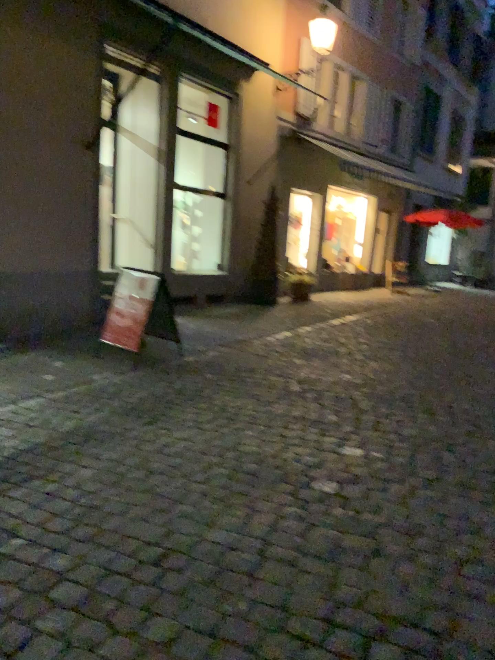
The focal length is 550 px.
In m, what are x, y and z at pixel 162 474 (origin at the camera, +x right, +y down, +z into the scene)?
(-0.49, 0.88, 3.18)

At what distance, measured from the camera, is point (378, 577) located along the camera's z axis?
7.12 feet

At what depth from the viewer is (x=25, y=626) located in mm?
1932

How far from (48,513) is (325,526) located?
1.38m

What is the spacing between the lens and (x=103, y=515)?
2.72 m

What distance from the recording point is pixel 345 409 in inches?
171

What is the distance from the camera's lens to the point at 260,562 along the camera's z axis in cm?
230

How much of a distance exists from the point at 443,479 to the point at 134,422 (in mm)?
2192

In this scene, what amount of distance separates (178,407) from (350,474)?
1731 mm

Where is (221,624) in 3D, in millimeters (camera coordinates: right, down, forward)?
(-88, 1064, 1934)

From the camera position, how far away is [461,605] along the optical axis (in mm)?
1994

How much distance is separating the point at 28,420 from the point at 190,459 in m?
1.50

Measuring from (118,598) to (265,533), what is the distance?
0.72 meters

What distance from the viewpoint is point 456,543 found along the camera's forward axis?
7.89 feet

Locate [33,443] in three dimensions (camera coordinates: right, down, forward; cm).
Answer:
(-144, 82, 370)

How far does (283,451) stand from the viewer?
353 centimetres

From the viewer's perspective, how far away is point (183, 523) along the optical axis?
262 centimetres
